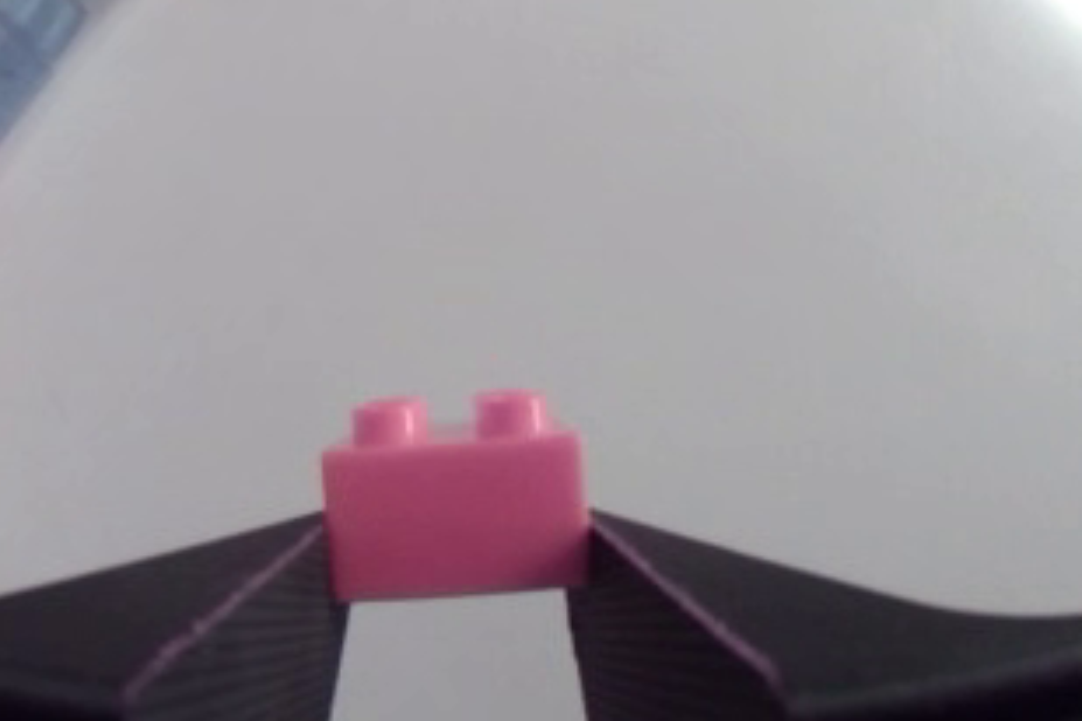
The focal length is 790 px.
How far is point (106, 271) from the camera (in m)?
0.210
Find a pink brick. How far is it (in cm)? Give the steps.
Position in the image: (456, 498)
Edges: (328, 504), (583, 486)
Apparent span = sqrt((583 - 328)**2 + (504 - 486)**2) = 256 px
Real span ~ 3.2 cm
Distance from the camera = focal length * real span / apparent span = 790 * 3.2 / 256 = 9.9 cm
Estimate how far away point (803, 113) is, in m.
0.210
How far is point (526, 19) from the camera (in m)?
0.220
